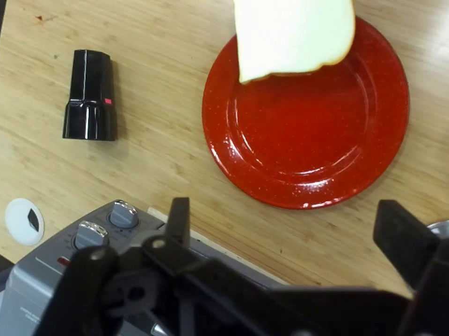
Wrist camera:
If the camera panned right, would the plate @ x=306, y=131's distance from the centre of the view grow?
no
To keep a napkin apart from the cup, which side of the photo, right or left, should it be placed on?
right
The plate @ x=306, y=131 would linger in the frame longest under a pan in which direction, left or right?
right
